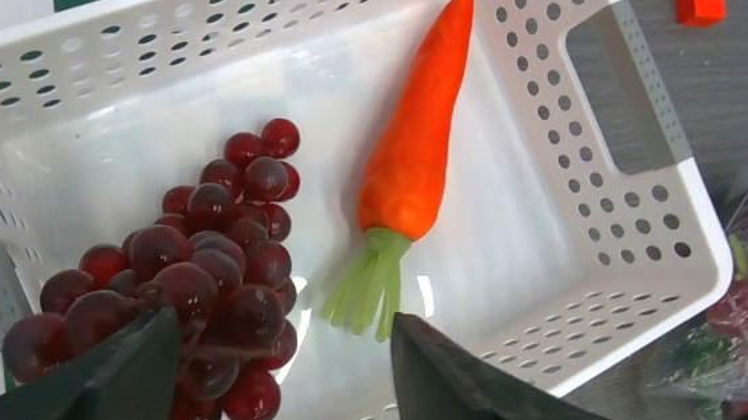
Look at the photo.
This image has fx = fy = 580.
Which way should the gripper move sideways to bump into the carrot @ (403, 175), left or right, from the camera's view?
right
Using clock directions with 12 straight ahead, is the basket @ (74, 111) nearer 3 o'clock or 9 o'clock for someone in front of the camera facing it?
3 o'clock
Would turning the camera left reduce the error in centring the basket @ (74, 111)?
yes
